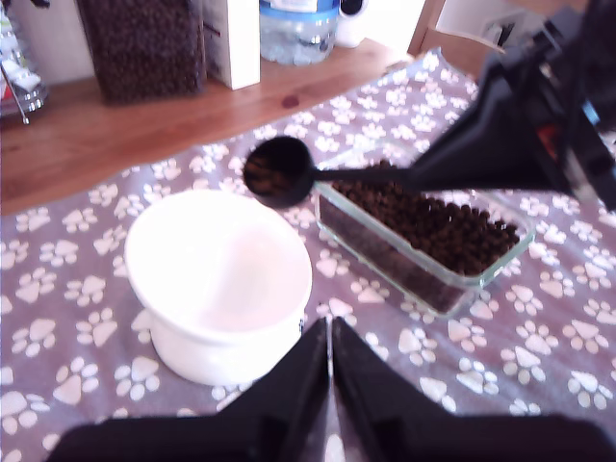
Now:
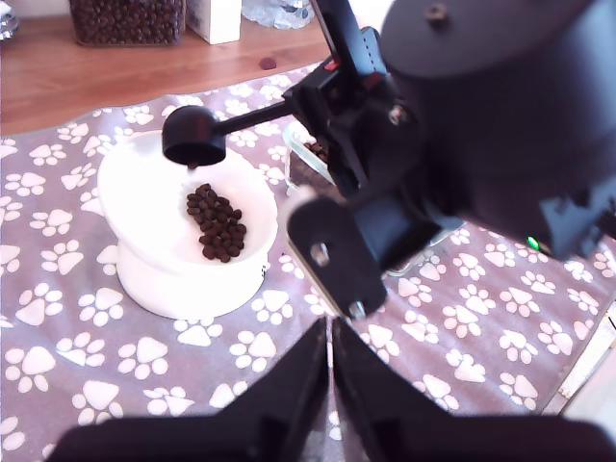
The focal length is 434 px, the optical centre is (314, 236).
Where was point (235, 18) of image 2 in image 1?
[254, 61]
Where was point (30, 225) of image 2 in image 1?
[64, 296]
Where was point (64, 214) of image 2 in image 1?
[97, 281]
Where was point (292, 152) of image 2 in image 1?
[320, 195]
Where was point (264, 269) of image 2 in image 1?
[301, 322]
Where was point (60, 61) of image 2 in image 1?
[88, 123]
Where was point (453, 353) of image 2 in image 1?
[517, 404]
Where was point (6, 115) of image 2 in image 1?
[39, 183]
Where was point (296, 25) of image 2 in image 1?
[316, 59]
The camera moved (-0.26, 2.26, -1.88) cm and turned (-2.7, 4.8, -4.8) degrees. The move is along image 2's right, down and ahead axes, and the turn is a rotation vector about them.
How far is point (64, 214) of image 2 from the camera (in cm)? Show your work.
In image 1: (97, 281)
Lens distortion: small
Without the rotation = (97, 281) rotated by (2.7, -4.8, 4.8) degrees = (48, 241)
Parallax in y = 241 - 214 = 27 px
Pixels from centre = 241 - 236 = 5 px
Depth = (focal length * move down - pixels from centre * move ahead) / parallax = (434 * 2.26 - 5 * (-1.88)) / 27 = (980.84 - (-9.4)) / 27 = 990.24 / 27 = 36.7 cm
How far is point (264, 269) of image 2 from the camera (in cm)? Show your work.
In image 1: (301, 322)
Lens distortion: small
Without the rotation = (301, 322) rotated by (2.7, -4.8, 4.8) degrees = (258, 299)
Parallax in y = 299 - 269 = 30 px
Pixels from centre = 299 - 236 = 63 px
Depth = (focal length * move down - pixels from centre * move ahead) / parallax = (434 * 2.26 - 63 * (-1.88)) / 30 = (980.84 - (-118.44)) / 30 = 1099.28 / 30 = 36.6 cm
